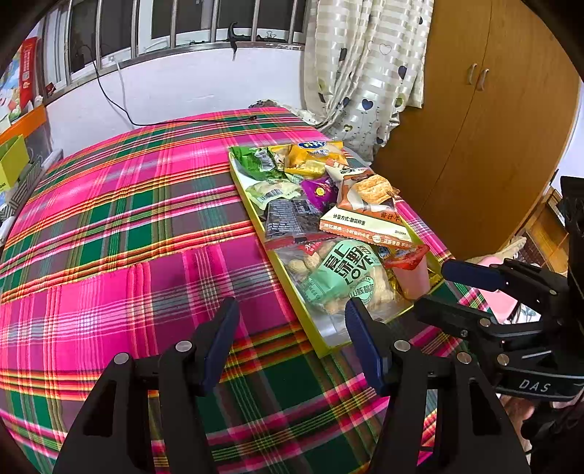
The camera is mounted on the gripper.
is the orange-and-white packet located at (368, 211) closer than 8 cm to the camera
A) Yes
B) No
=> B
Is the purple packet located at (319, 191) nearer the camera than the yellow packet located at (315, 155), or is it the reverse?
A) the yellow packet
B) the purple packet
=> B
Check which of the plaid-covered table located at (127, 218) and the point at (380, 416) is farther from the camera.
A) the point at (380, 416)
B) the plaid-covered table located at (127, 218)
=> B
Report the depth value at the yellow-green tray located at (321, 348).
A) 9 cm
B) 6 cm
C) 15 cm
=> C
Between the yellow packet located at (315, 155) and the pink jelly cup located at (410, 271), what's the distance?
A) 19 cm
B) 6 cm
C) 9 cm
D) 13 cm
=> A
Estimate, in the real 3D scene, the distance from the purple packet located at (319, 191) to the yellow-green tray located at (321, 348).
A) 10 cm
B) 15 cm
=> B
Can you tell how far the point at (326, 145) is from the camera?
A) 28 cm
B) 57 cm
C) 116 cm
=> A
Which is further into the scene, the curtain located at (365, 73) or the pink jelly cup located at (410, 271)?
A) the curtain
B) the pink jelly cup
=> A
